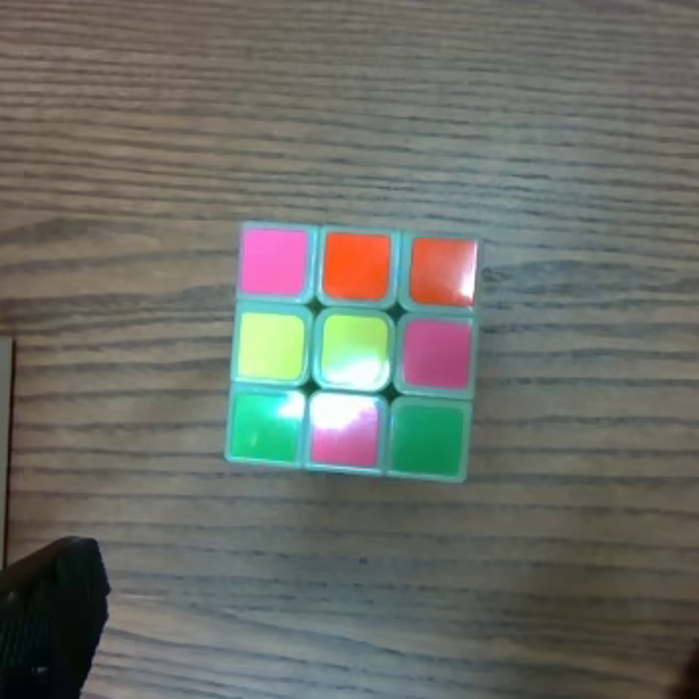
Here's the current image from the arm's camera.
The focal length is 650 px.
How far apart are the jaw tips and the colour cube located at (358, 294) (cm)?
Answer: Around 6.7 cm.
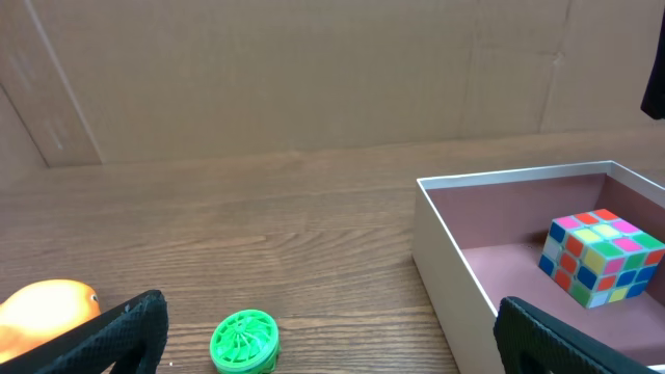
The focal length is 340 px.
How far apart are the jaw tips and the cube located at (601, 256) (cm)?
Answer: Around 26.3 cm.
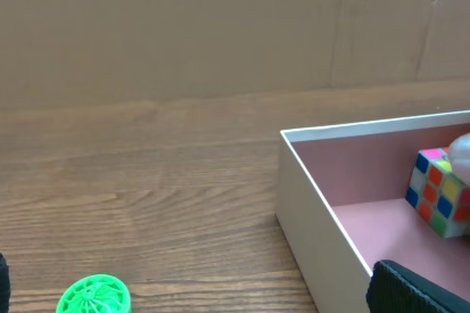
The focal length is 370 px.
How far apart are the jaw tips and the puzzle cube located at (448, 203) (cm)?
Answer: Around 29.4 cm.
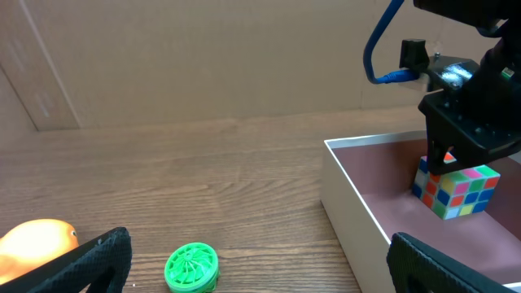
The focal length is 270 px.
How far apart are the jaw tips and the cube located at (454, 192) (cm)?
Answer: Around 29.2 cm.
